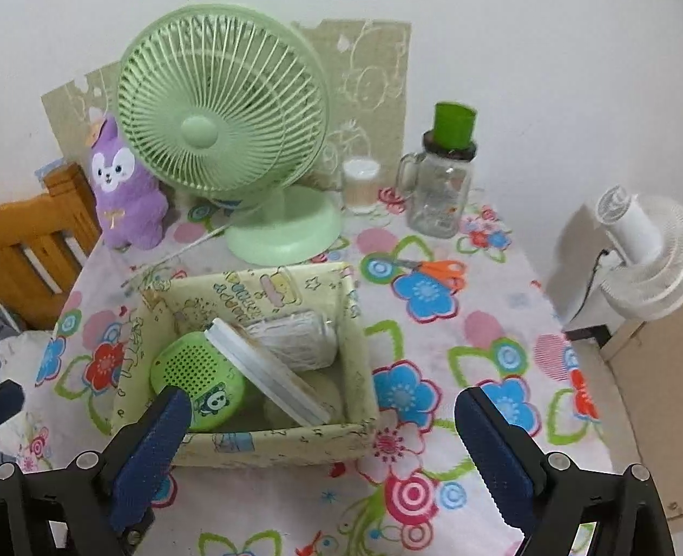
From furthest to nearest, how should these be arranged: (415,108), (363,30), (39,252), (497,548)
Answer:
1. (39,252)
2. (415,108)
3. (363,30)
4. (497,548)

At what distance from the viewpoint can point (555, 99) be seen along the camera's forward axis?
44.1cm

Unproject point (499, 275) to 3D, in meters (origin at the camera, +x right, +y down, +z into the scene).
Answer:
(0.216, -0.006, 0.420)

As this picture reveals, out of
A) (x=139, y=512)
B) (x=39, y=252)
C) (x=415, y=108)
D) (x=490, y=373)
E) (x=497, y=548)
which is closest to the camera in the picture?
(x=139, y=512)

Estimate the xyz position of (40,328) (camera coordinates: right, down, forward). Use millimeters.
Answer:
(-886, 135, 678)

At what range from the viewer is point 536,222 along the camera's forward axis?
0.654 meters

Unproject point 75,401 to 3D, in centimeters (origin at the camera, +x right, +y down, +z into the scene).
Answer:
(-32.0, 14.5, 28.7)

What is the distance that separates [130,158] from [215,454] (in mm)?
413

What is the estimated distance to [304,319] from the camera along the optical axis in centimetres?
29.9

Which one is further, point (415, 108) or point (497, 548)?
point (415, 108)

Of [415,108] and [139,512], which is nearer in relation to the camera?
[139,512]

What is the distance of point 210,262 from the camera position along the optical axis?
441 mm

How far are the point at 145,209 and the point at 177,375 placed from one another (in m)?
0.298

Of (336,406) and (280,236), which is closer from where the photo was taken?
(336,406)

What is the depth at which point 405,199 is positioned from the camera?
53.1 cm

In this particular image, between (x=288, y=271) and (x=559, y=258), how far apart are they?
30.59 inches

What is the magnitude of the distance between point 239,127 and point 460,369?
0.316m

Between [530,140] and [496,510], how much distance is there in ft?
1.903

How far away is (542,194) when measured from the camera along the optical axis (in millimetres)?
599

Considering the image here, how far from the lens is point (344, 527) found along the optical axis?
0.737ft

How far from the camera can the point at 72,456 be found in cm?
24.0

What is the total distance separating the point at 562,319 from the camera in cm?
69.3

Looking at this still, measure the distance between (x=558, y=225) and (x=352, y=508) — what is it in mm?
734
